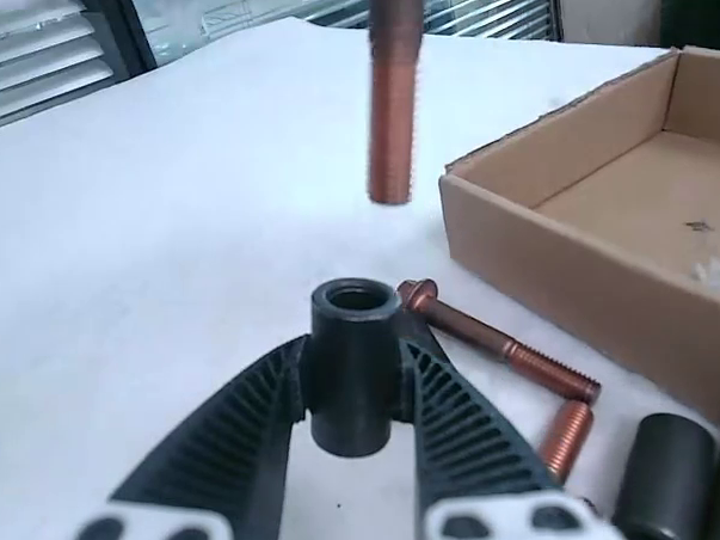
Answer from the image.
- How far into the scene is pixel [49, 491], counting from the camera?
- Depth: 16.4 centimetres.
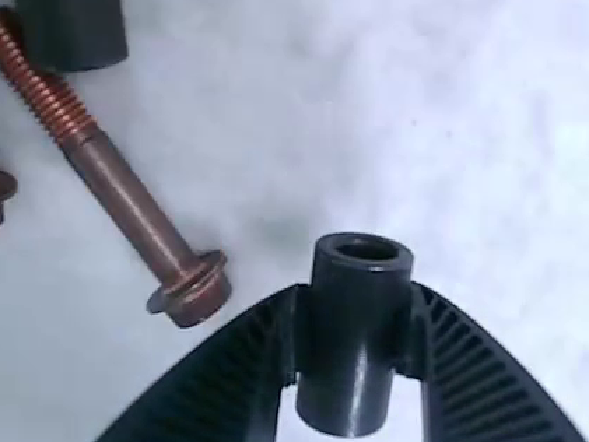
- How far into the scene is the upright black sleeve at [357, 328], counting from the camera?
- Depth: 11.6 centimetres.
